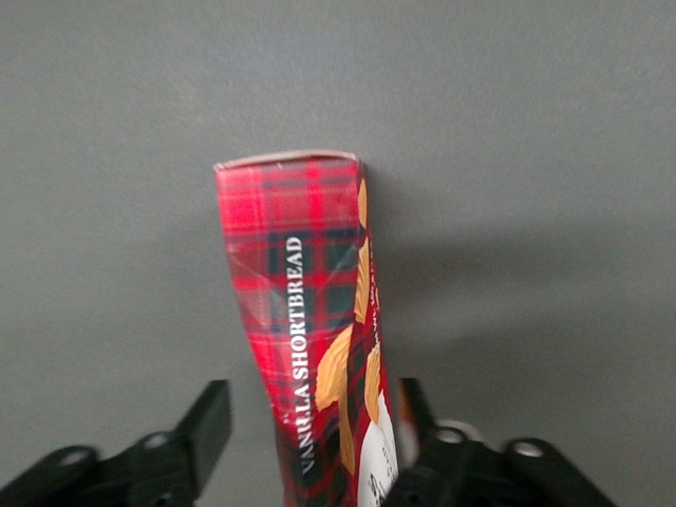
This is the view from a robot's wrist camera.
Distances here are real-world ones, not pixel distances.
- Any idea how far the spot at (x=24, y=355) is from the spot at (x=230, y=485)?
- Approx. 138 mm.
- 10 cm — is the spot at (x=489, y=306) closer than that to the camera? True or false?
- False.
